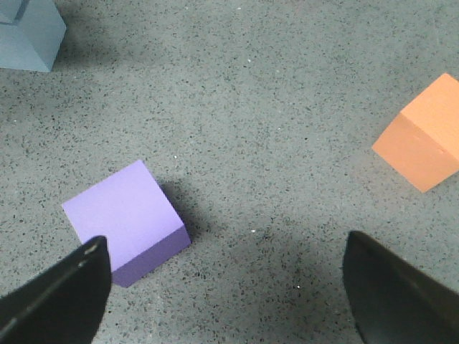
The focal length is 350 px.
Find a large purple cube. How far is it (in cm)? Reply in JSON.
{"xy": [126, 208], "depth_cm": 24.0}
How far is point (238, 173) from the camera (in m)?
0.315
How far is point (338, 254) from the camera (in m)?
0.288
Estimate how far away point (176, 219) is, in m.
0.238
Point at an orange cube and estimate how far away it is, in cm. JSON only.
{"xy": [418, 143], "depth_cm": 27.9}
